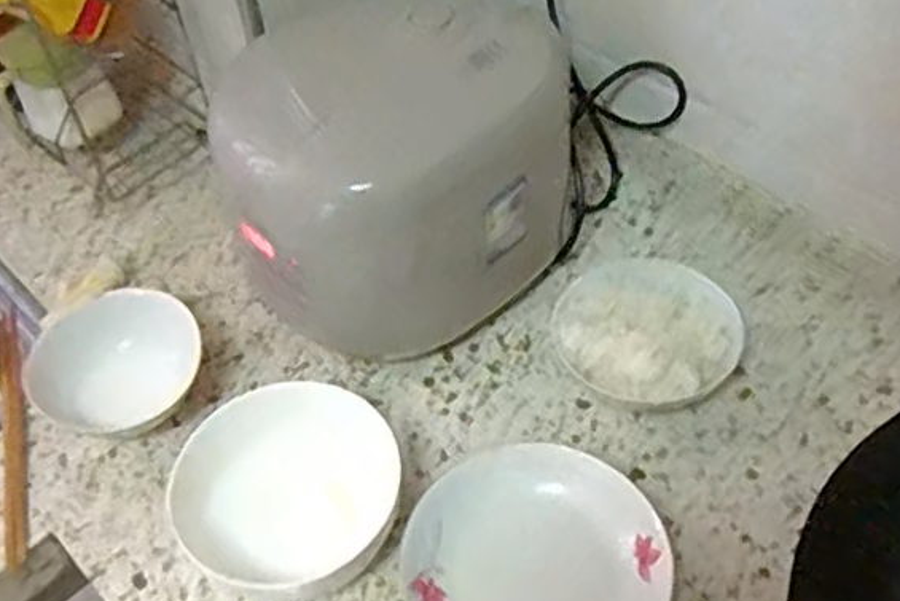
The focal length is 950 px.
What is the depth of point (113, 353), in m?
0.732
